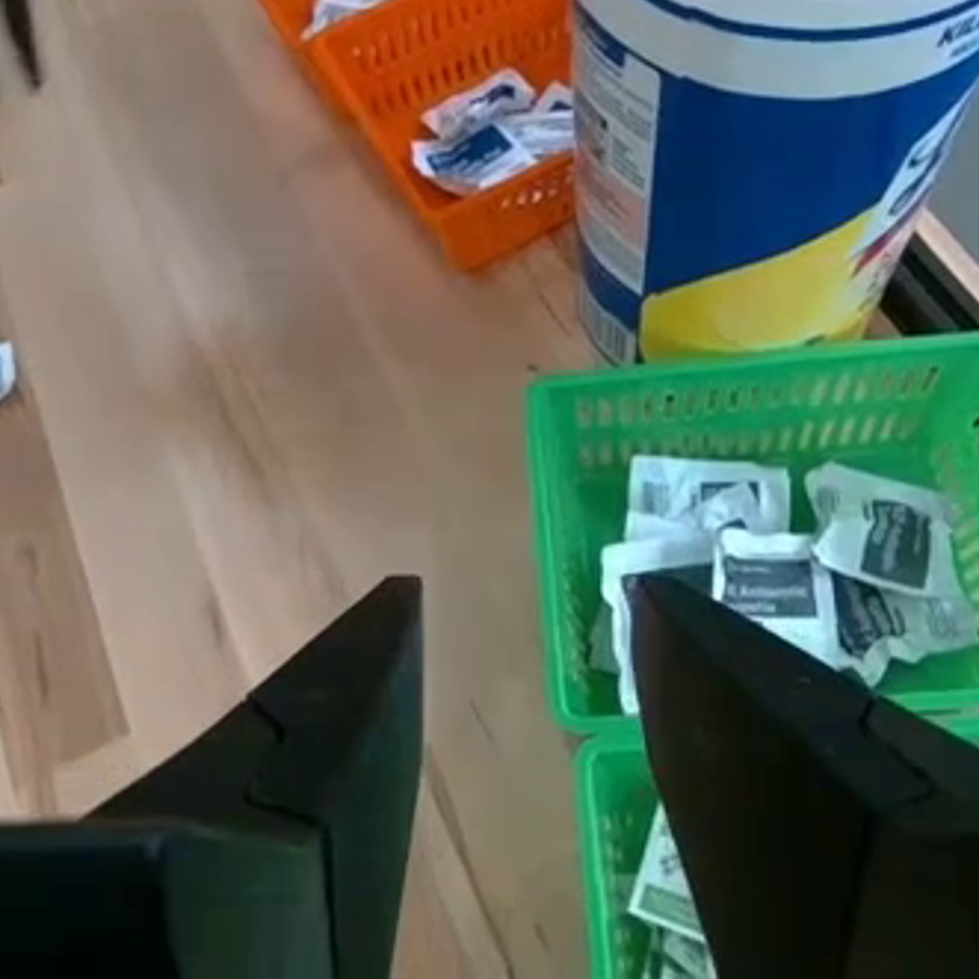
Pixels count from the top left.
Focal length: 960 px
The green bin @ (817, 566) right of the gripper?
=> Yes.
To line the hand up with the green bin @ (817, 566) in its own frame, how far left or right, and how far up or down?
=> Right by 108 mm, down by 90 mm.
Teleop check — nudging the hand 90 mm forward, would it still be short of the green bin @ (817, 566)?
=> Yes.
